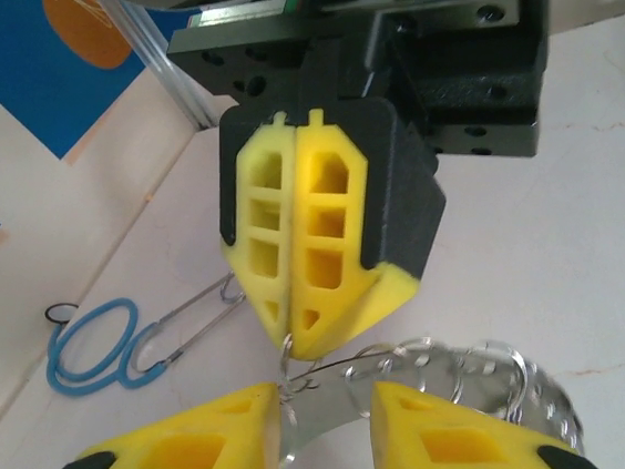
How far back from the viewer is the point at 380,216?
0.100 metres

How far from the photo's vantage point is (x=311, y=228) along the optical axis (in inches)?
4.36

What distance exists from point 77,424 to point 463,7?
1.641 feet

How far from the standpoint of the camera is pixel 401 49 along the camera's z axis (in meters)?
0.112

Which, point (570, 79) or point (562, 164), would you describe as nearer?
point (562, 164)

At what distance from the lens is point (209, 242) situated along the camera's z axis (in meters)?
0.548

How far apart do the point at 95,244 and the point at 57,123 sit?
18.2 cm

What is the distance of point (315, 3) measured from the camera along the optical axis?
0.115m

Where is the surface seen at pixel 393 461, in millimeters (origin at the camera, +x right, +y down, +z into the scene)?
(13, 35, 66)

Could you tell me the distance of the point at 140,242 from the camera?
630 mm

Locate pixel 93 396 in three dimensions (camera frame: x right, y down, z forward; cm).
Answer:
(-23.1, 17.1, 45.5)

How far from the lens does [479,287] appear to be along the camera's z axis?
1.112 ft

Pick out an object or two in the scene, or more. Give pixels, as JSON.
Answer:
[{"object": "keyring", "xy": [467, 366]}]

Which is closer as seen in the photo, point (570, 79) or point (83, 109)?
point (570, 79)

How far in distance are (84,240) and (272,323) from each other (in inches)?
24.51

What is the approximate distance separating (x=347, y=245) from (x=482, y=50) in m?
0.062

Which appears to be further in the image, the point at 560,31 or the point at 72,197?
the point at 72,197

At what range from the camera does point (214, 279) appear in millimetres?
495
